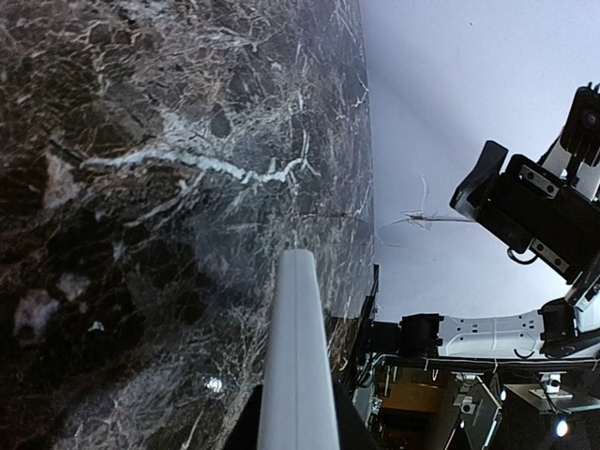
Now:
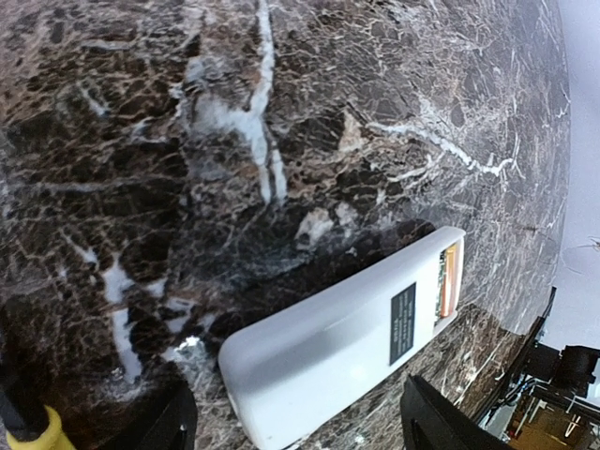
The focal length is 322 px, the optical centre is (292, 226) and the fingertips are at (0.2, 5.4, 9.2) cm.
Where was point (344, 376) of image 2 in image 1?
out of view
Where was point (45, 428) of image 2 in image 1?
out of view
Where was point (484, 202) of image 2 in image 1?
[270, 214]
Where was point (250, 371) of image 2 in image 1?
out of view
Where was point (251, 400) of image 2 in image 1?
out of view
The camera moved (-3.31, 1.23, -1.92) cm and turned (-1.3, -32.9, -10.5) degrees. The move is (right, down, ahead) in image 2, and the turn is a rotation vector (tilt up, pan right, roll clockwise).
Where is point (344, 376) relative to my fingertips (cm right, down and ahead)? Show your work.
In image 1: out of view, so can't triangulate
Estimated depth ≈ 10.9 cm
Right of the camera ≈ 1.9 cm
Down from the camera ≈ 5.5 cm
Offset = (right, down, depth) - fingertips = (1.9, 5.5, 10.9) - (0.2, 5.4, 9.2) = (1.7, 0.1, 1.7) cm
Between the fingers? maybe
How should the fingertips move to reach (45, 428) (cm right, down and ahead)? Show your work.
In image 1: out of view, so can't triangulate
Estimated depth ≈ 5.6 cm
Right of the camera ≈ -6.6 cm
Down from the camera ≈ 5.4 cm
Offset = (right, down, depth) - fingertips = (-6.6, 5.4, 5.6) - (0.2, 5.4, 9.2) = (-6.8, 0.0, -3.6) cm
Between the fingers? no
